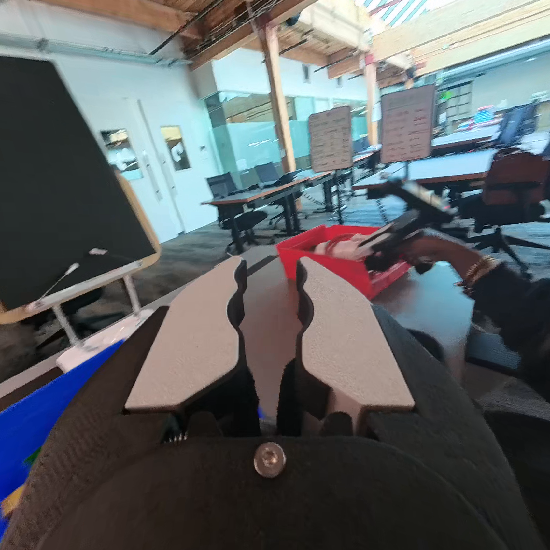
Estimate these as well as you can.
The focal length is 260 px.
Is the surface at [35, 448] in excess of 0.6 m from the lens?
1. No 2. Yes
1.
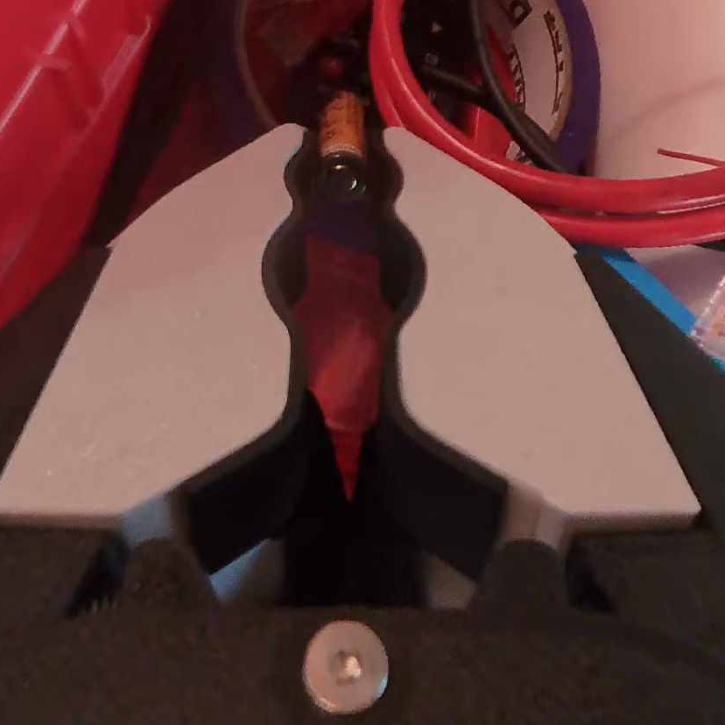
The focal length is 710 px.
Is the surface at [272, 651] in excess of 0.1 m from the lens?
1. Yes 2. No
2.
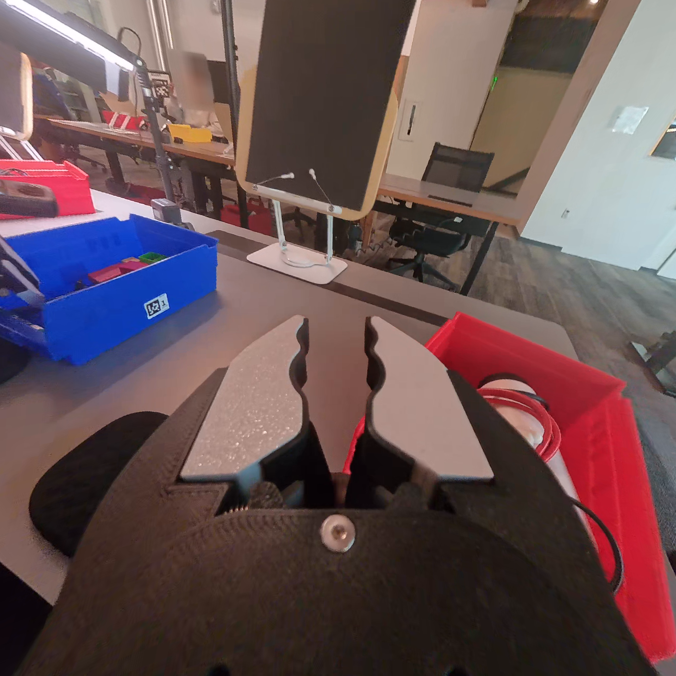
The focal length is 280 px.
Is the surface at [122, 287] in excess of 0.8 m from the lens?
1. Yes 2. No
2.
